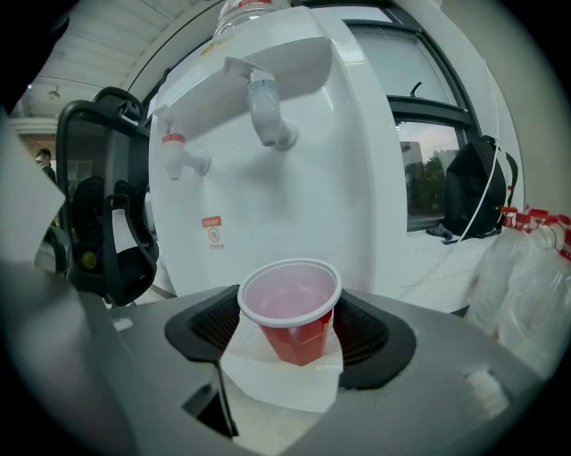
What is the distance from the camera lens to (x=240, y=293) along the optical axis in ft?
0.258

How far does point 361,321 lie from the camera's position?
5.4 centimetres

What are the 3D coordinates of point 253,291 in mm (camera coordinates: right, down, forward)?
(-23, 47, 89)

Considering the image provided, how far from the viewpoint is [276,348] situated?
0.078m

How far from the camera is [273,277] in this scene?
0.327 ft

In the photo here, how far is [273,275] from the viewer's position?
10.0cm

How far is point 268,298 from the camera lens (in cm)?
9.5

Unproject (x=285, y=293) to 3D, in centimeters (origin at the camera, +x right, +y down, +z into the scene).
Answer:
(-0.1, 5.2, 9.8)

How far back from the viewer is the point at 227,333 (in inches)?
2.58

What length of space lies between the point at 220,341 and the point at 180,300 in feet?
0.108

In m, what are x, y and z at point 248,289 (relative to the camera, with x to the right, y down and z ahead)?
(-0.026, 0.044, 0.086)

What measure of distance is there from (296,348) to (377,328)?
0.057 meters

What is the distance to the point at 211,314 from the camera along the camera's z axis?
5.6 cm

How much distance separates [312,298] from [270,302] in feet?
0.104

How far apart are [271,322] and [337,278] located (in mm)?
48

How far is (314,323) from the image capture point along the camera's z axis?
0.211 ft

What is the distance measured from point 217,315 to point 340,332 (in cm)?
7.4
